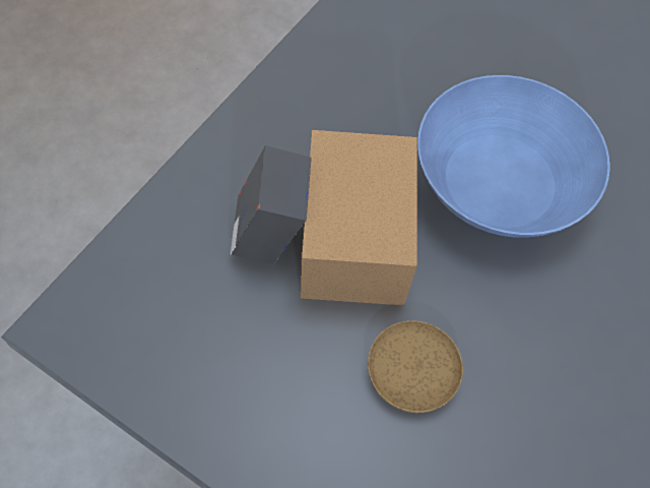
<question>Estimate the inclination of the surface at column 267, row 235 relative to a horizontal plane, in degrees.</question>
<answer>90°</answer>
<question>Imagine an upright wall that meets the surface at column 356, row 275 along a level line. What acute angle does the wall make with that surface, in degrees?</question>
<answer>0°</answer>
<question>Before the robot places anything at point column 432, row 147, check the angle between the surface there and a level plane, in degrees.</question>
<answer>54°</answer>
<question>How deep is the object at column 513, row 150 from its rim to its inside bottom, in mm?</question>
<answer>50 millimetres</answer>
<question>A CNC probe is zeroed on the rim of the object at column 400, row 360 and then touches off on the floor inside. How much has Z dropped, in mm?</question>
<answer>11 millimetres</answer>
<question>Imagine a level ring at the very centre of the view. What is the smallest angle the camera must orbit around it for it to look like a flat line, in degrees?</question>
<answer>62°</answer>
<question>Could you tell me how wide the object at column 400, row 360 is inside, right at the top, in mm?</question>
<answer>79 millimetres</answer>
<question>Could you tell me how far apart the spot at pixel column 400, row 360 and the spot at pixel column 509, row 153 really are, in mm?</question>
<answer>245 millimetres</answer>
